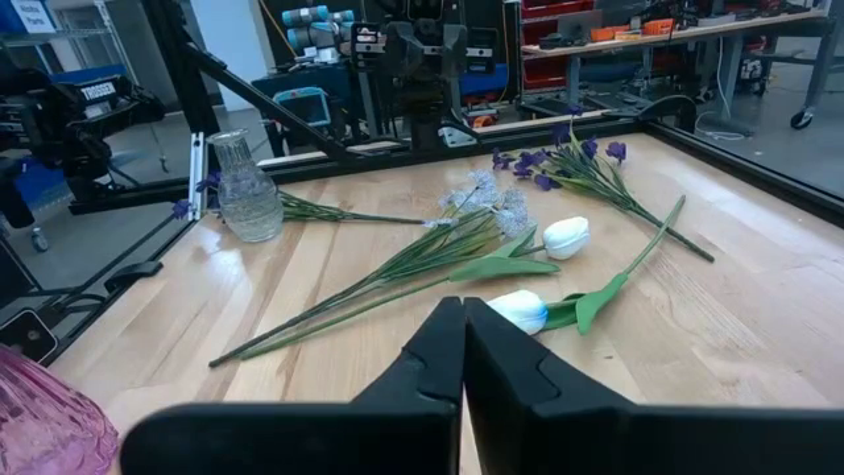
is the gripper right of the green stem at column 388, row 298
Yes
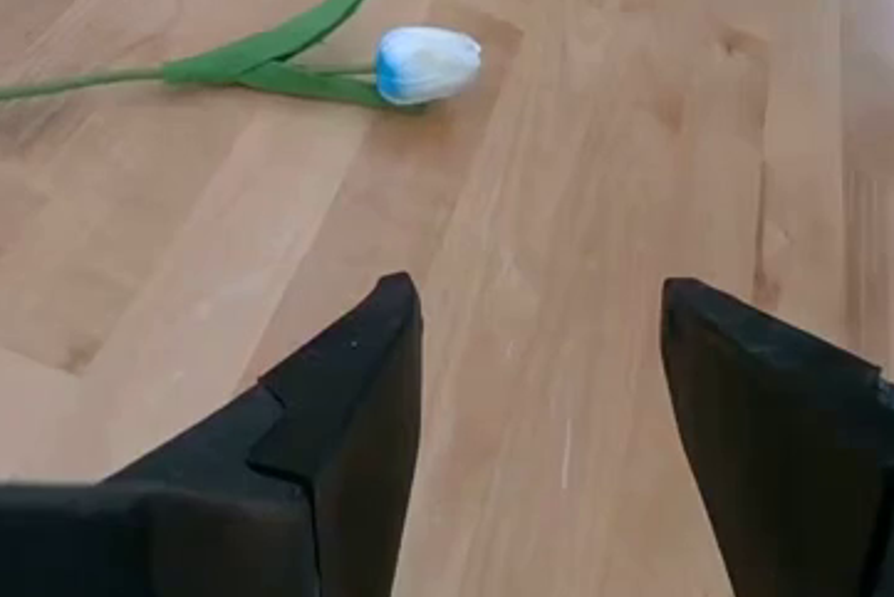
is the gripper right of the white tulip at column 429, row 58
Yes
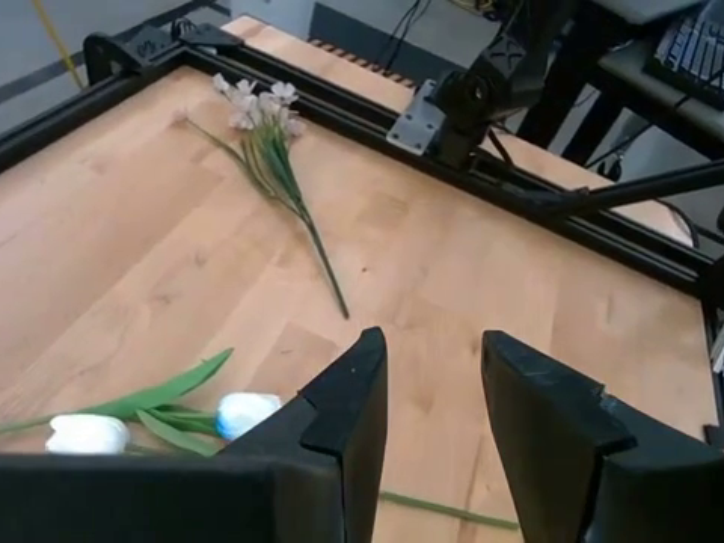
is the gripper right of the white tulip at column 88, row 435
Yes
